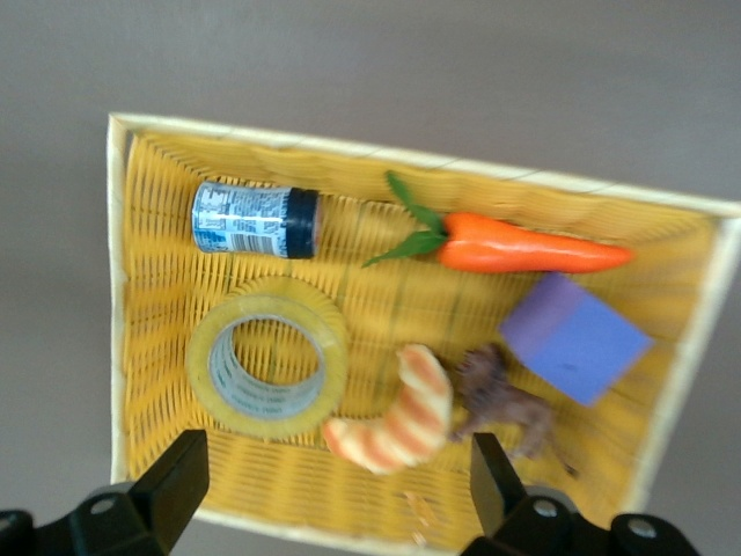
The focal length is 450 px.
1. If someone said the camera shows the tape at (250,405) on the gripper's left, would you agree or disagree?
agree
2. Pushing the tape at (250,405) rightward: does that bring it nearer the image centre?
yes
